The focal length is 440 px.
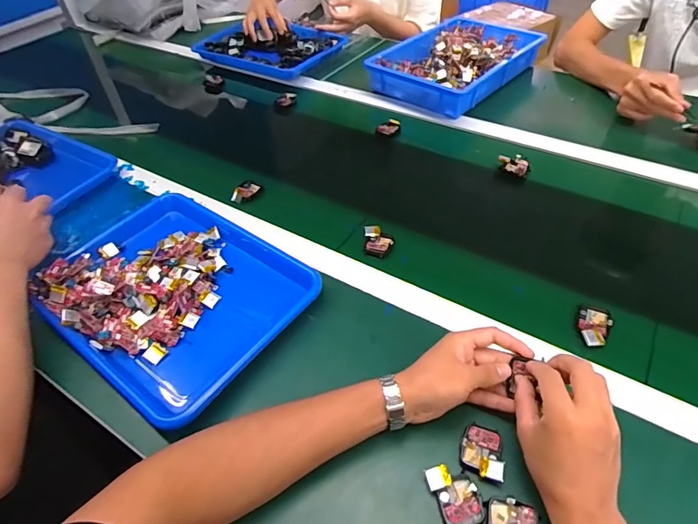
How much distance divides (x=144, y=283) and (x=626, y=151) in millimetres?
847

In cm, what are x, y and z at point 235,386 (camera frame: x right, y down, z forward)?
(-12.9, 14.2, 50.9)

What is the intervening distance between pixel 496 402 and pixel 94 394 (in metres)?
0.47

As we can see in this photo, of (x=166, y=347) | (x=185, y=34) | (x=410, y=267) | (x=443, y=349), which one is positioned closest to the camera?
(x=443, y=349)

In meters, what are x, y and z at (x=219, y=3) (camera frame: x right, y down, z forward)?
(-0.367, -0.731, 1.266)

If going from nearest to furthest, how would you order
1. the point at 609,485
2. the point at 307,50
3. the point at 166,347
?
1. the point at 609,485
2. the point at 166,347
3. the point at 307,50

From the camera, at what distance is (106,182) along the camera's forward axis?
0.77 meters

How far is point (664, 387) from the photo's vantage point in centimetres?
47.0

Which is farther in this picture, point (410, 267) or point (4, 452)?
point (410, 267)

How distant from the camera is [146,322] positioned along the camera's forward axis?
0.54 metres

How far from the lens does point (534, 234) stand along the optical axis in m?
1.20

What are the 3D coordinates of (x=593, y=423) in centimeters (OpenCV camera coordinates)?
(19.4, 12.8, 34.6)

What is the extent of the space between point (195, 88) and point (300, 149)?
3.102 feet

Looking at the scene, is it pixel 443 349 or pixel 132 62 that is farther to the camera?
pixel 132 62

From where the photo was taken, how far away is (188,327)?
54.5cm

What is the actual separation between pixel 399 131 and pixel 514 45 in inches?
15.78

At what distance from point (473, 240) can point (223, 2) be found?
1.02 metres

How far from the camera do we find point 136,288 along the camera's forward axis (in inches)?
22.33

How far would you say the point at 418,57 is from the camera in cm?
101.1

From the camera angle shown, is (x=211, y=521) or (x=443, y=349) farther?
(x=443, y=349)

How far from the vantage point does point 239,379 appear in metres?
0.51

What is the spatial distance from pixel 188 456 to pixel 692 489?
0.45 meters

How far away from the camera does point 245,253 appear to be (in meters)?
0.64
